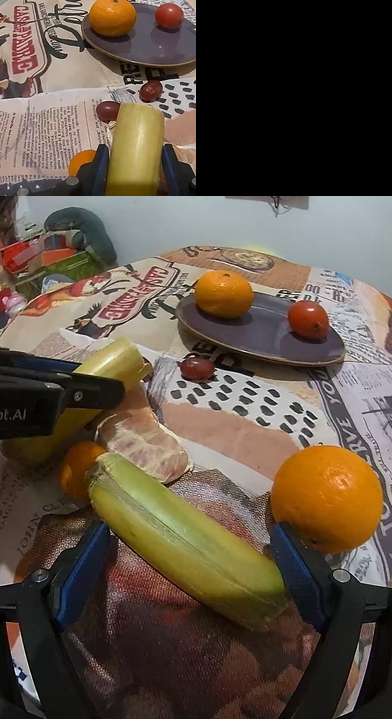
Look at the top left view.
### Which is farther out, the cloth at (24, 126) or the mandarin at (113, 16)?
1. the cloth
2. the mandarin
2

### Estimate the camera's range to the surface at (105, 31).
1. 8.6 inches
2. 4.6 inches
1

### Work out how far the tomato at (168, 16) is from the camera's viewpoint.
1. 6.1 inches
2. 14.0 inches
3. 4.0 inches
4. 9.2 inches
4

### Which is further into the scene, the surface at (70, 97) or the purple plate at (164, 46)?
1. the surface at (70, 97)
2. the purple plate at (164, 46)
2

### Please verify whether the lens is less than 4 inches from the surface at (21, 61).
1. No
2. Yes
1

